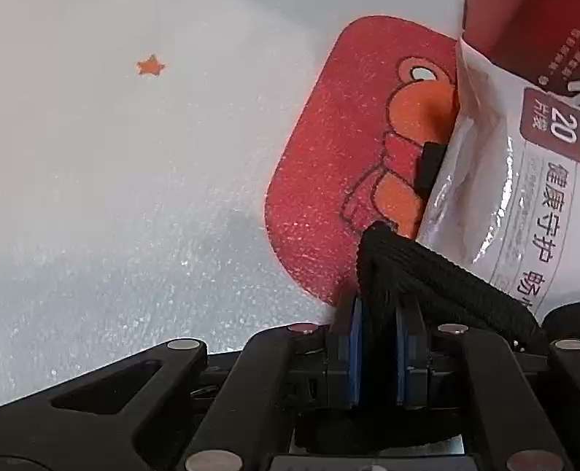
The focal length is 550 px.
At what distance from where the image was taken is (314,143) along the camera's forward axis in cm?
22.4

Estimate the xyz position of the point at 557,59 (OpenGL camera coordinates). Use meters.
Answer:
(0.114, 0.075, -0.205)

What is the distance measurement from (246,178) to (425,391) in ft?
0.420

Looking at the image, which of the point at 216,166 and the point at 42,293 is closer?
the point at 42,293

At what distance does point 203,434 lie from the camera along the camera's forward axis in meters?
0.072

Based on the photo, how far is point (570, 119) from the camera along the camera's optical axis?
0.194 meters

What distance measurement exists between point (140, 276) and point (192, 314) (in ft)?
0.072

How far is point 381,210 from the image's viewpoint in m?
0.215

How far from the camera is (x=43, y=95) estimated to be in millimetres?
207

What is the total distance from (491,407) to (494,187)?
0.123 metres

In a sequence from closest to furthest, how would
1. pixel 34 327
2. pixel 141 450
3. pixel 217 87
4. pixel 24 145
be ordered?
pixel 141 450 → pixel 34 327 → pixel 24 145 → pixel 217 87

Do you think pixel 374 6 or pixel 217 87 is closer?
pixel 217 87

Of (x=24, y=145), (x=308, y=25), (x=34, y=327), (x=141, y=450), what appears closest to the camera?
(x=141, y=450)

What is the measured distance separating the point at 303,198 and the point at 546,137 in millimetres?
96

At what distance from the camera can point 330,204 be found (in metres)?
0.211

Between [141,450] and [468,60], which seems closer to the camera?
[141,450]

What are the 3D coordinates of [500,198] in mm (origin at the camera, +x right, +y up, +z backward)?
(73, 12, -179)

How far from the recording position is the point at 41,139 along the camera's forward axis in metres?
0.197

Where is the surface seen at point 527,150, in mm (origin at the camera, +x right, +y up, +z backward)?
(86, 30, -184)

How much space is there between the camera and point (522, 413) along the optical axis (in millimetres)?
71

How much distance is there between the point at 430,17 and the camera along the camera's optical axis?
0.291 m

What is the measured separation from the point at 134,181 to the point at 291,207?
6.0cm

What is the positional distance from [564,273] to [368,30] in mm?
166
